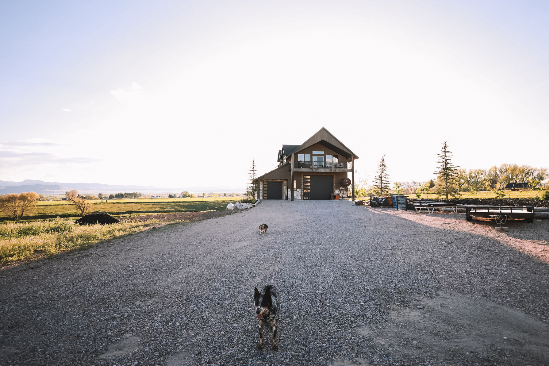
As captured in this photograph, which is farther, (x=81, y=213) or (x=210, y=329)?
(x=81, y=213)

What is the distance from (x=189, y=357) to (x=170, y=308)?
165 centimetres

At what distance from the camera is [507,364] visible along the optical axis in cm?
299

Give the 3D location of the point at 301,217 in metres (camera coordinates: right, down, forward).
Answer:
(1.94, 2.49, 16.04)

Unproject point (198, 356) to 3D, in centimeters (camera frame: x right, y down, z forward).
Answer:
(-111, 257, 344)

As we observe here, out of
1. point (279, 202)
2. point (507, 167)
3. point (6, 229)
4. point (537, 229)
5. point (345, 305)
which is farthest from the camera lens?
point (507, 167)

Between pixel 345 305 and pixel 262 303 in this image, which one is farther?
pixel 345 305

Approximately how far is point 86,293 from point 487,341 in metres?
7.99

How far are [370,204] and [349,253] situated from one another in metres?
16.2

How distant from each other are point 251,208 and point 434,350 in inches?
846

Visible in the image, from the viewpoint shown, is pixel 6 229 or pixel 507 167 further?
pixel 507 167

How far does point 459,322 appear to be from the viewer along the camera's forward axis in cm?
395

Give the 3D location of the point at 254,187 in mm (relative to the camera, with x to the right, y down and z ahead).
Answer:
(-3101, 766, 36161)

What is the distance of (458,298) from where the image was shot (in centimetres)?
478

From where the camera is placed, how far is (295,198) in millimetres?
30341

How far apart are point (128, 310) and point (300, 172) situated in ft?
88.2

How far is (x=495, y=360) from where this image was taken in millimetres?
3069

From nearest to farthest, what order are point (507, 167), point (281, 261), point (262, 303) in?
point (262, 303), point (281, 261), point (507, 167)

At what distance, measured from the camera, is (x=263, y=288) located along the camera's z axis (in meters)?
4.29

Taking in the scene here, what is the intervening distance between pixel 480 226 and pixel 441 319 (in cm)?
996

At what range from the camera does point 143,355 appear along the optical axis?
3481mm

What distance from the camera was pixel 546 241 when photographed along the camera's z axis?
26.6 ft

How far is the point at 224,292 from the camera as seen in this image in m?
5.43
